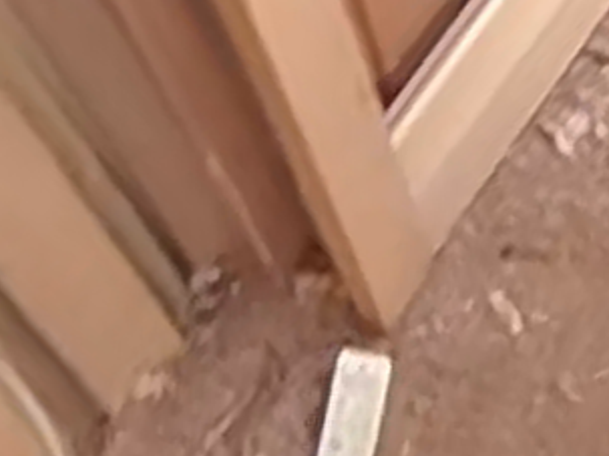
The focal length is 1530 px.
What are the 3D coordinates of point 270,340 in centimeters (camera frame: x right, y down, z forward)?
(-3.5, 11.8, 161.5)

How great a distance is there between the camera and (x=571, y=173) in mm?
1666

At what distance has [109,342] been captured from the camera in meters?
1.57

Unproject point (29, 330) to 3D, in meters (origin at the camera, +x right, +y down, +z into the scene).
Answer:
(-0.260, 0.099, 1.498)

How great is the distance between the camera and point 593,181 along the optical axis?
5.463 ft

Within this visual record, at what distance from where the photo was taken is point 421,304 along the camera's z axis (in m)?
1.60

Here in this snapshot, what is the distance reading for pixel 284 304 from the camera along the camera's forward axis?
1625mm

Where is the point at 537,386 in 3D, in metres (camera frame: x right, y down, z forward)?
(0.242, 0.165, 1.568)

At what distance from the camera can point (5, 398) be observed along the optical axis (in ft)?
4.57

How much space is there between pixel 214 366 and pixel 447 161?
0.33m

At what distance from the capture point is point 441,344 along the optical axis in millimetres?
1590

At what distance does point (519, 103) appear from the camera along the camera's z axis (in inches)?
64.69

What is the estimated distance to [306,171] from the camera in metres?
1.50

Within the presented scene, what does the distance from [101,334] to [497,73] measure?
0.49 m

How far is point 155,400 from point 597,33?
646 millimetres
